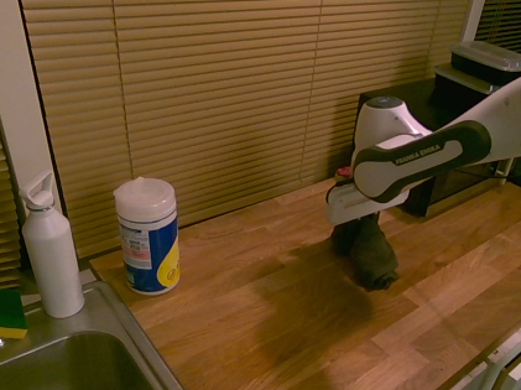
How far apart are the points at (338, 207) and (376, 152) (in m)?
0.199
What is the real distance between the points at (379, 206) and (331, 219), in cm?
11.8
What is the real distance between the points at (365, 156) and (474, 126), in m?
0.195
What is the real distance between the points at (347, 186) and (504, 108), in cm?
37.2
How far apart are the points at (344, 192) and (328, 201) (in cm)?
3.7
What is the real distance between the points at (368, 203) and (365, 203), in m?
0.007
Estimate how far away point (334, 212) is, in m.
0.996
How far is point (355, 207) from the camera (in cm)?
101.7
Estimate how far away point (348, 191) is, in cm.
98.4
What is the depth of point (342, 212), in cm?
100.6
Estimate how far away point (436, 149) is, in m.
0.729
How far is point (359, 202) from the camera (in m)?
1.013
